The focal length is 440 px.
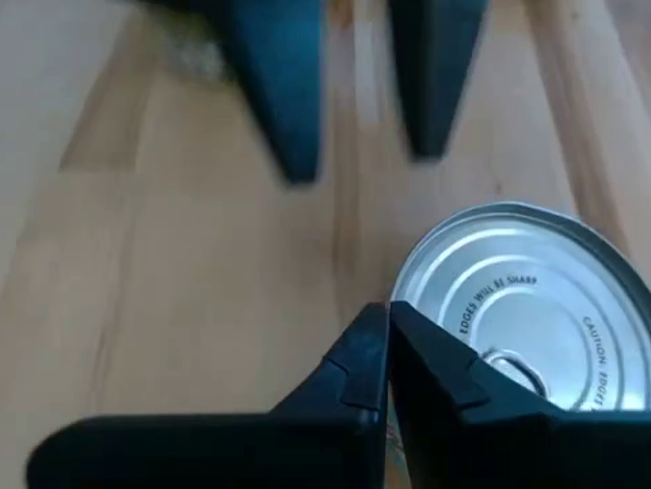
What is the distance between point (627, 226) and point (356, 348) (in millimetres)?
146

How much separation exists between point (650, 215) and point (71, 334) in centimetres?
22.4

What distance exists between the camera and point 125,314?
161mm

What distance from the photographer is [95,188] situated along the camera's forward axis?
0.598 feet

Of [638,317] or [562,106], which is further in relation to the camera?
[562,106]

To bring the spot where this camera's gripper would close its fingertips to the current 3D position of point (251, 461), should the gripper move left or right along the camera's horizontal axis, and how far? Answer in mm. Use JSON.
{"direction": "left", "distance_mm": 23}

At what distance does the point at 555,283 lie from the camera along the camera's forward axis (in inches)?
5.50

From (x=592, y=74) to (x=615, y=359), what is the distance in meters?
0.14

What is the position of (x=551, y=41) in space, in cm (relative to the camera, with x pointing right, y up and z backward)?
(11.0, 9.9, -20.8)

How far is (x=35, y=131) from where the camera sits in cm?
19.5

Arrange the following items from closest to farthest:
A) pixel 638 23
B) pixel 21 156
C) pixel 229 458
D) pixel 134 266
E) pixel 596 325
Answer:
pixel 229 458 < pixel 596 325 < pixel 134 266 < pixel 21 156 < pixel 638 23

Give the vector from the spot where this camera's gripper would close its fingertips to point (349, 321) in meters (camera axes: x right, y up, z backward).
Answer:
(-0.008, -0.008, -0.048)

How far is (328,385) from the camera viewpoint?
6.6cm

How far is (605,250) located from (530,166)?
0.159 ft

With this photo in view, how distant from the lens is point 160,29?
0.22 metres

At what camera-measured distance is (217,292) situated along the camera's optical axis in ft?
0.53

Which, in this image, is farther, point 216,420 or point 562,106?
point 562,106

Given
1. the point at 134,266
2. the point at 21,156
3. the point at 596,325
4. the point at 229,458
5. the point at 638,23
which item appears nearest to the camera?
the point at 229,458

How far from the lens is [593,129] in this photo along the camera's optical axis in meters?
0.19

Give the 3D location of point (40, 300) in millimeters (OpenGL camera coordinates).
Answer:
(-103, -20, -164)

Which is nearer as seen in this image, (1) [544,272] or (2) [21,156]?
(1) [544,272]

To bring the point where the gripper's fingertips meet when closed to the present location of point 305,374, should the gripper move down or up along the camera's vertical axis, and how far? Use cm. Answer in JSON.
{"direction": "down", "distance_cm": 2.5}

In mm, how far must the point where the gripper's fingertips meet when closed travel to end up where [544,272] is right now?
65

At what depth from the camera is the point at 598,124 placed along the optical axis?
0.19m

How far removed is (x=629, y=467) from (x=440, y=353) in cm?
4.2

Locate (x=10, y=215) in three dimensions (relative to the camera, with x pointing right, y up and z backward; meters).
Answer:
(-0.124, 0.011, -0.179)
